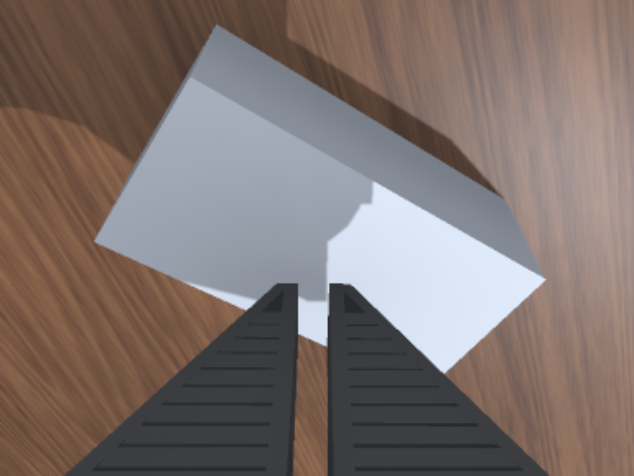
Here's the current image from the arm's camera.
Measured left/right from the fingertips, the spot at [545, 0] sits five centimetres right.
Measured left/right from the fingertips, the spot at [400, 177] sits two centimetres right.
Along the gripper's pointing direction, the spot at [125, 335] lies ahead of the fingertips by four centimetres.
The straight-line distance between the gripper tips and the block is two centimetres.
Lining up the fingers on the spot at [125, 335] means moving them six centimetres left and five centimetres down.
